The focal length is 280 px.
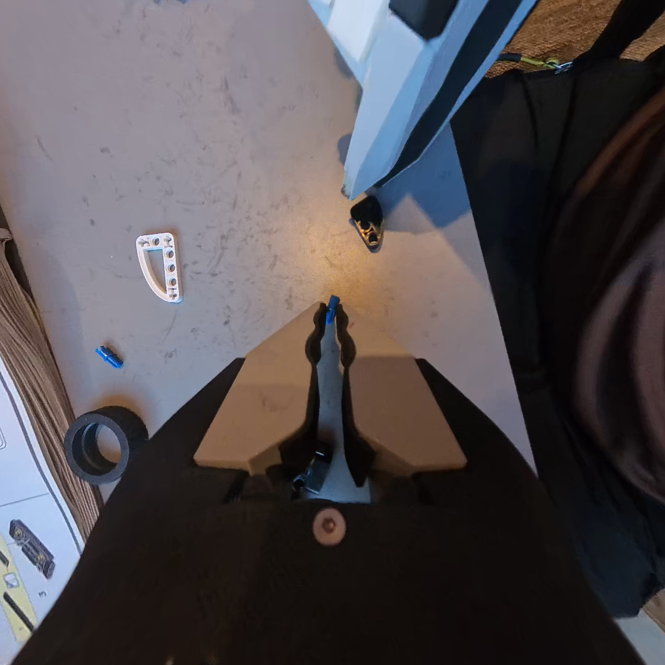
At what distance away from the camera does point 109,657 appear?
3.7cm

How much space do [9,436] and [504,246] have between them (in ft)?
1.15

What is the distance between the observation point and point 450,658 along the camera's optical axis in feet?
0.12

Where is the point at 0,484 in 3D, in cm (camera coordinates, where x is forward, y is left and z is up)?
(16.2, 19.3, -8.8)

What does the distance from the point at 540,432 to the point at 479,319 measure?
0.522 feet

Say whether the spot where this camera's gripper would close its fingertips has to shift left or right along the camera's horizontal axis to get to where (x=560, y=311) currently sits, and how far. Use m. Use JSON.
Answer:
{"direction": "right", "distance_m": 0.168}

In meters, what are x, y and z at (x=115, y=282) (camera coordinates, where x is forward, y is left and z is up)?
(0.169, 0.131, 0.030)

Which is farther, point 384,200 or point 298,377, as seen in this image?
point 384,200

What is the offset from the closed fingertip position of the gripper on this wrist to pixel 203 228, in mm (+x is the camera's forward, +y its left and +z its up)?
(9, 74, 45)

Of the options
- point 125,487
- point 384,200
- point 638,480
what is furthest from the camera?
point 638,480

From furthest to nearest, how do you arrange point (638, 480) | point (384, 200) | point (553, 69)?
point (553, 69) > point (638, 480) > point (384, 200)

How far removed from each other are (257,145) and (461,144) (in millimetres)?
169

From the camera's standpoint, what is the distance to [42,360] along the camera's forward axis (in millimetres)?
169

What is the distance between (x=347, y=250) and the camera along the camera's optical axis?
0.501ft

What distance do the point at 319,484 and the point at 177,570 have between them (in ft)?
0.39

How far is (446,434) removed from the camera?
7.1 centimetres

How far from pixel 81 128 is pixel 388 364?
8.94 inches

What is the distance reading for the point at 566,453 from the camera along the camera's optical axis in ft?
0.76

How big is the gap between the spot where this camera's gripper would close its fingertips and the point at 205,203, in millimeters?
94

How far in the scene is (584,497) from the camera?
23.1 centimetres

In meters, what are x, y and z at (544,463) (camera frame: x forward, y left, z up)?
(0.236, -0.179, -0.111)

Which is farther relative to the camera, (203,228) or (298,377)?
(203,228)

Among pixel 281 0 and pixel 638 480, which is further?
pixel 638 480

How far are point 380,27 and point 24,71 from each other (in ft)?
0.77

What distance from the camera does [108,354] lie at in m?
0.17

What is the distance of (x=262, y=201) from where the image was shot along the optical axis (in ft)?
0.52

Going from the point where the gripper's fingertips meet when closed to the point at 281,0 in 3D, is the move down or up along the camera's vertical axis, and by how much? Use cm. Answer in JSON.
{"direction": "up", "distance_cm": 16.4}
